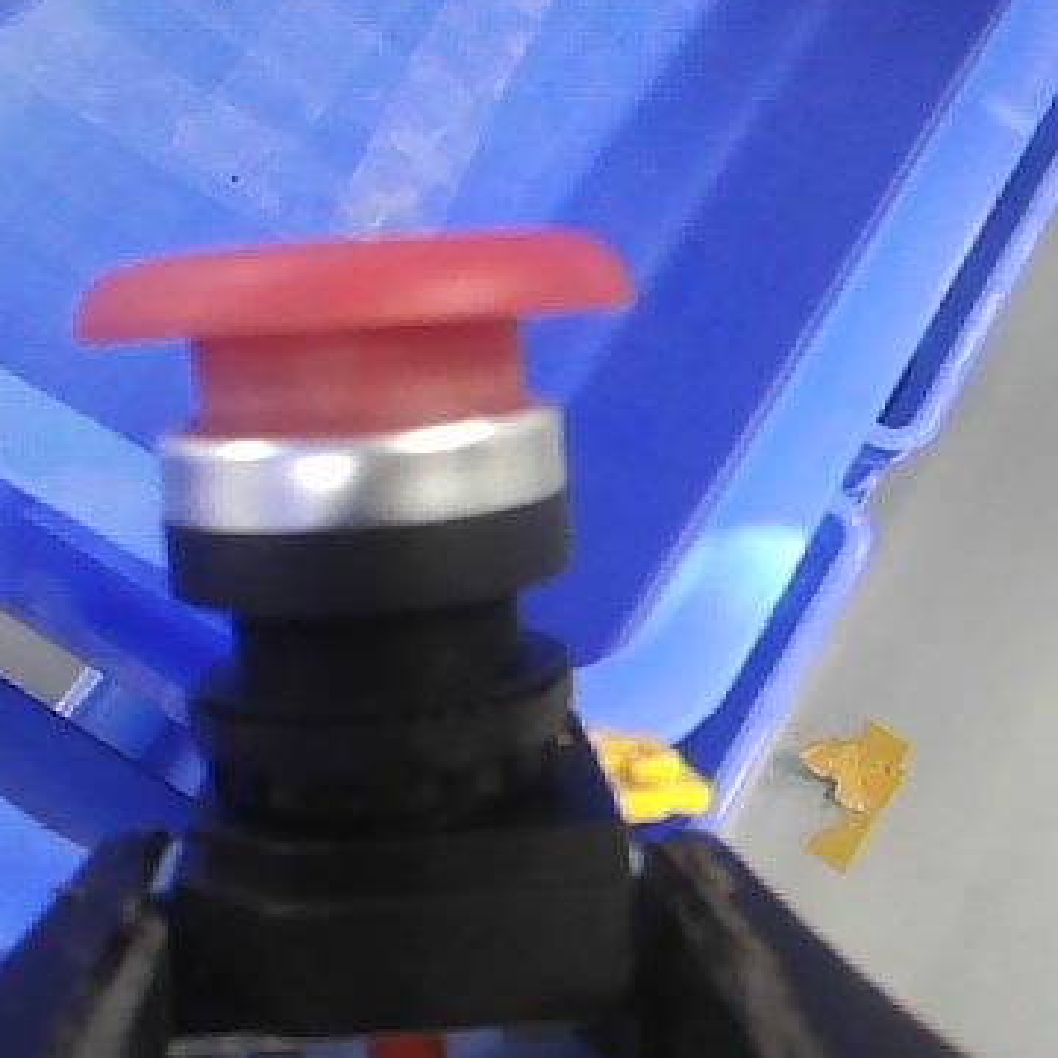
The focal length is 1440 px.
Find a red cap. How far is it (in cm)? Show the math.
Location: (324, 336)
Opposite edges: (350, 243), (361, 430)
Apparent size = √((361 − 350)² + (430 − 243)²) = 187 px
Real size ≈ 1.2 cm
Distance = focal length × real size ÷ apparent size = 1440 × 1.2 ÷ 187 = 9.2 cm
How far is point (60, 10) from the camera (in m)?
0.449
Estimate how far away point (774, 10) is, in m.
0.466
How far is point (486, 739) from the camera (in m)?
0.103
